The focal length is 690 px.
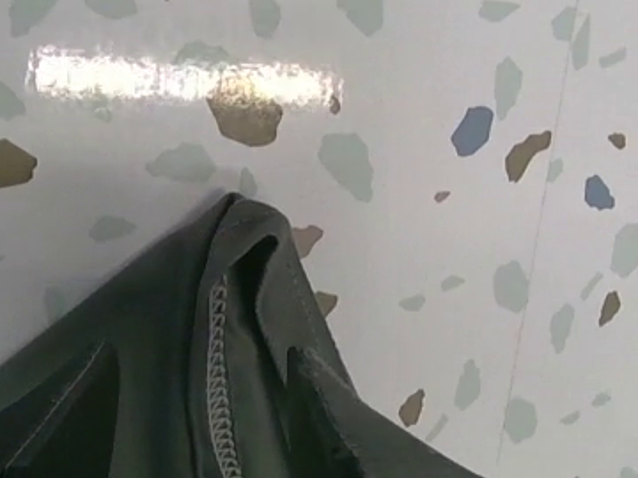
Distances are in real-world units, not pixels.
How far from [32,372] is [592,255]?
0.18 metres

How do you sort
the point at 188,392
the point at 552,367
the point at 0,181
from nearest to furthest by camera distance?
the point at 0,181
the point at 188,392
the point at 552,367

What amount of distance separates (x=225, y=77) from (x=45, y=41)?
43 mm

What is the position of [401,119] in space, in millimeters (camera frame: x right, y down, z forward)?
(22, -33, 194)

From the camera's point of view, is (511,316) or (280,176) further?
(511,316)

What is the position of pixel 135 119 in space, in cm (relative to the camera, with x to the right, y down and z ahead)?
(-4.3, -2.8, 16.0)

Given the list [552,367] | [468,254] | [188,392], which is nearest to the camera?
[188,392]

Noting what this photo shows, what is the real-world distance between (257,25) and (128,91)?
0.04 metres

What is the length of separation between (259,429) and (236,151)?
0.252ft

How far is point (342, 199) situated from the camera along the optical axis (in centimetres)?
19.1

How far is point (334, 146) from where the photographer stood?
18.6cm

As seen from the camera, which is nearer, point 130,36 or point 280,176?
point 130,36

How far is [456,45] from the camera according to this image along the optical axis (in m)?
0.20

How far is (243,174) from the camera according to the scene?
17.6cm

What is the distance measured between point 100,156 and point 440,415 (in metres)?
0.14

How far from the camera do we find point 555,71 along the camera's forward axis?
21.4 centimetres

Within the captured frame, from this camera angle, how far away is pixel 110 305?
0.17m

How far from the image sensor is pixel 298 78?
0.580ft

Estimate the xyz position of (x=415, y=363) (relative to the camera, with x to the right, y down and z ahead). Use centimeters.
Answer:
(2.9, 3.8, 21.7)

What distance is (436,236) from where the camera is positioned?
209 millimetres

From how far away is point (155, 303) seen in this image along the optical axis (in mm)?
171

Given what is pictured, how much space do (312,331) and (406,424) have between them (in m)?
0.06

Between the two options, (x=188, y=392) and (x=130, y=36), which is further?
(x=188, y=392)
